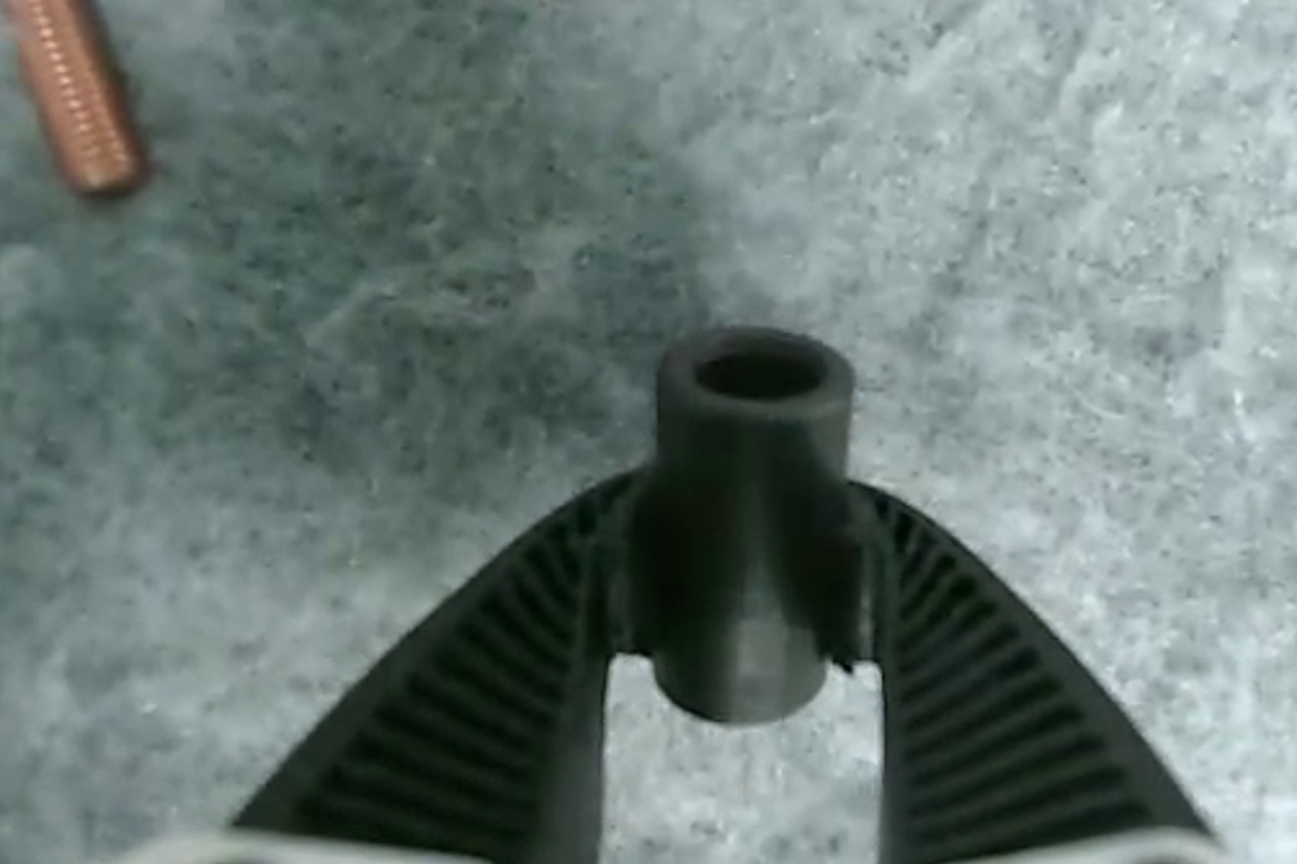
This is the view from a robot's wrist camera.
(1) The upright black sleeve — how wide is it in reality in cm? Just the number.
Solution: 2.3
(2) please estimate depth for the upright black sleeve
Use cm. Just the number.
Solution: 10.3
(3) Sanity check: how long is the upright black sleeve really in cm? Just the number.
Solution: 3.8
